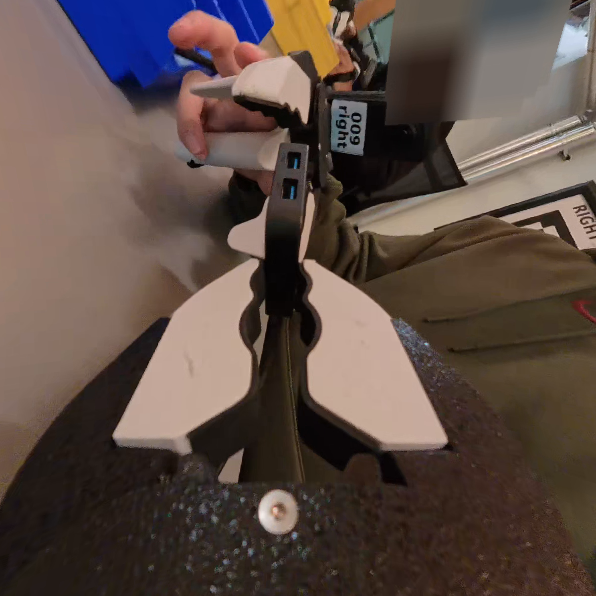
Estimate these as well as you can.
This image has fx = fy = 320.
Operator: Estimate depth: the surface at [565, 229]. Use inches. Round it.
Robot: The surface at [565, 229] sits about 28 in away.
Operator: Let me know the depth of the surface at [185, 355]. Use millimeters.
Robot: The surface at [185, 355] sits about 80 mm away.
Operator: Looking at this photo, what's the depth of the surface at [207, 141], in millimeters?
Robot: Roughly 235 mm from the viewpoint.
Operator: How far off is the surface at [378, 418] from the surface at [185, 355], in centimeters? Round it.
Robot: Looks like 5 cm.
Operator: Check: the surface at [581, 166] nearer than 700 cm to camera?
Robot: Yes.
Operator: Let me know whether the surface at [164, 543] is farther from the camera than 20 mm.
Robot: Yes.
